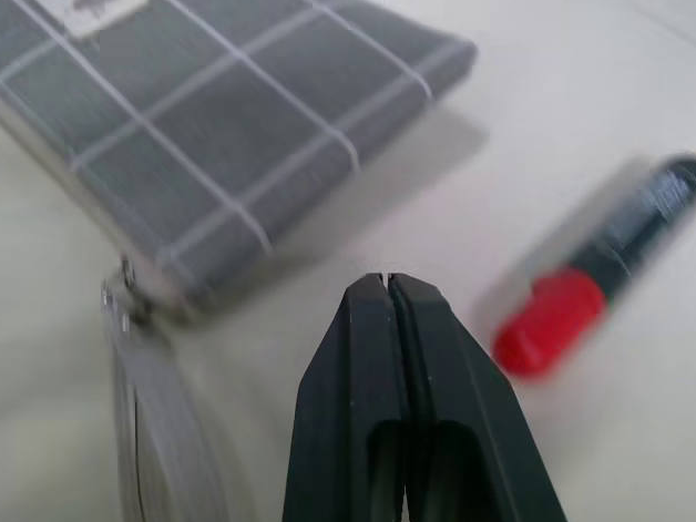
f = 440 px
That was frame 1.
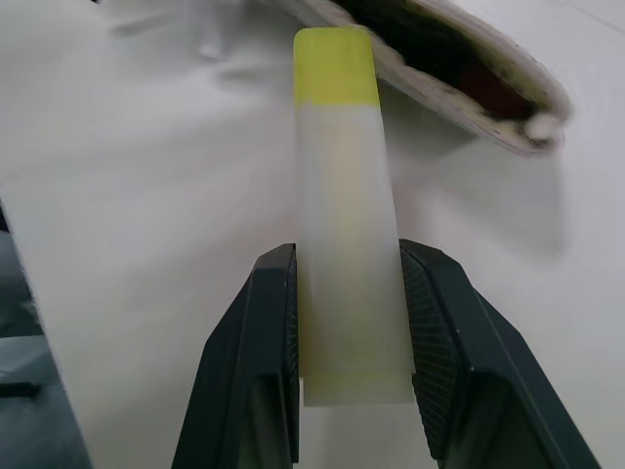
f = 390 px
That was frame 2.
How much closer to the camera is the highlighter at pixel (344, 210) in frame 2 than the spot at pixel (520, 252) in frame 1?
5.0 centimetres
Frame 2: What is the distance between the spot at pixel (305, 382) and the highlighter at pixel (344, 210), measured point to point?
Approx. 3.8 centimetres
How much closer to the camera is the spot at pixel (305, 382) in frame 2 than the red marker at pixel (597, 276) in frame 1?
5.3 centimetres
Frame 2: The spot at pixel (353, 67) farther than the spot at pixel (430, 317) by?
Approx. 3.9 centimetres
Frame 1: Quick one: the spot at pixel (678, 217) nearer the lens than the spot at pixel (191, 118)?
No
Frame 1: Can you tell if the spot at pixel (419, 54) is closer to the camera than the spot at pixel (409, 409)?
No
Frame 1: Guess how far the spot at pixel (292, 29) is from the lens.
Approx. 14.6 centimetres
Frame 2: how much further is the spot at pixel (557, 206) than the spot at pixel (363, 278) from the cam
Approx. 8.6 centimetres
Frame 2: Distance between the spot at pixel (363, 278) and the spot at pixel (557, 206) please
Approx. 13.2 centimetres
